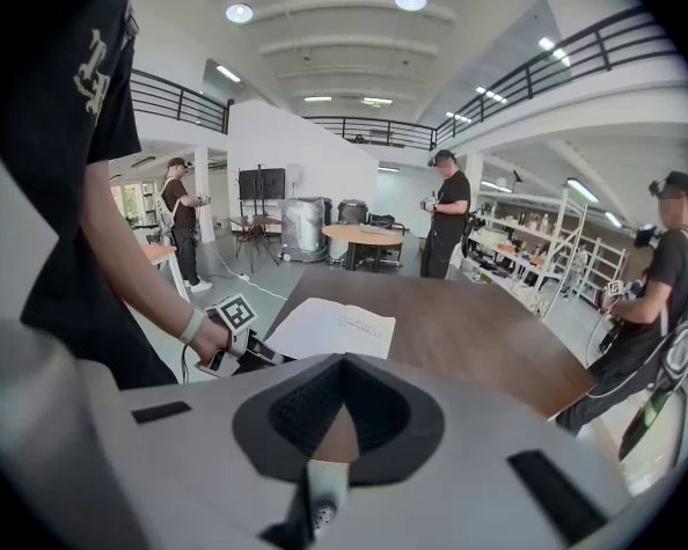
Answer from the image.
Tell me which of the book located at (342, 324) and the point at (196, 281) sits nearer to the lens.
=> book located at (342, 324)
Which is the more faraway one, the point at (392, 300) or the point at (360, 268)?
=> point at (360, 268)
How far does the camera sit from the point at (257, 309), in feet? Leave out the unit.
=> 6
